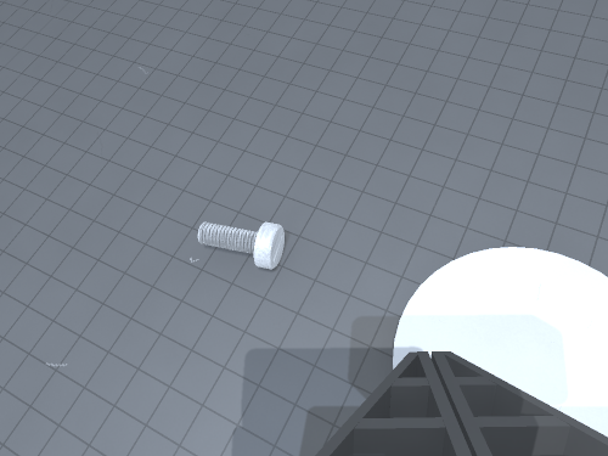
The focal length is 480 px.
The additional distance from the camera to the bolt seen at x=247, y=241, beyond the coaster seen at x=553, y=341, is 2.7 centimeters.
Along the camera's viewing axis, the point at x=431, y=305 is 18.2 centimeters out.
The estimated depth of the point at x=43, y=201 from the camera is 24.0 centimeters.
